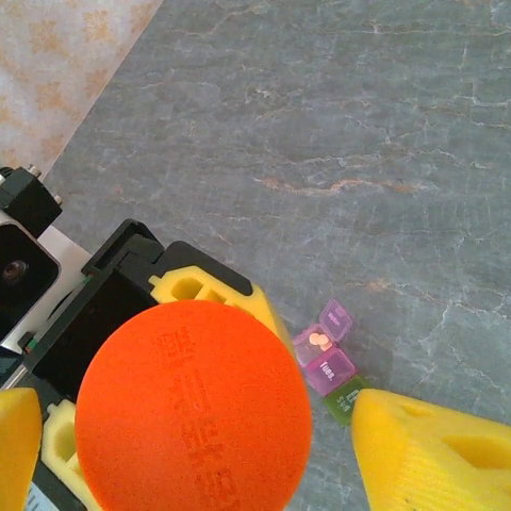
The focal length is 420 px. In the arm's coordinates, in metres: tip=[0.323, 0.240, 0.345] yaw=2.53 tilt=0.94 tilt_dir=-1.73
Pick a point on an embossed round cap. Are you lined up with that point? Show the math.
Embossed round cap: pixel (192, 416)
Going straight down, the gripper lands at: (197, 408)
Gap right in the image ~ 0.003 m
Gap up in the image ~ -0.001 m
Image right, in the arm's axes = (cos(yaw), sin(yaw)) = (cos(2.53), sin(2.53)) = (-0.819, 0.574)
Image up, in the arm's axes = (-sin(yaw), cos(yaw)) = (-0.574, -0.819)
Move = gap right * image right + gap up * image up = 0.003 * (-0.819, 0.574) + (-0.001) * (-0.574, -0.819) = (-0.002, 0.003) m
Goal = tip + move = (0.323, 0.240) + (-0.002, 0.003) = (0.321, 0.243) m
Length of the move = sqrt((-0.002)**2 + 0.003**2) = 0.004 m
Lined up (within 0.02 m)? 0.004 < 0.02, so yes
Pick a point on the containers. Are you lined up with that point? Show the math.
Containers: pixel (330, 361)
Going straight down, the gripper lands at: (197, 408)
Gap right in the image ~ -0.043 m (measured parallel to the ground, though from here the point appears right of the landing spot)
Gap up in the image ~ 0.040 m
Image right, in the arm's axes = (cos(yaw), sin(yaw)) = (cos(2.53), sin(2.53)) = (-0.819, 0.574)
Image up, in the arm's axes = (-sin(yaw), cos(yaw)) = (-0.574, -0.819)
Move = gap right * image right + gap up * image up = -0.043 * (-0.819, 0.574) + 0.040 * (-0.574, -0.819) = (0.012, -0.057) m
Goal = tip + move = (0.323, 0.240) + (0.012, -0.057) = (0.335, 0.183) m
Length of the move = sqrt(0.012**2 + (-0.057)**2) = 0.058 m
Lined up (within 0.02 m)? 0.058 >= 0.02, so no
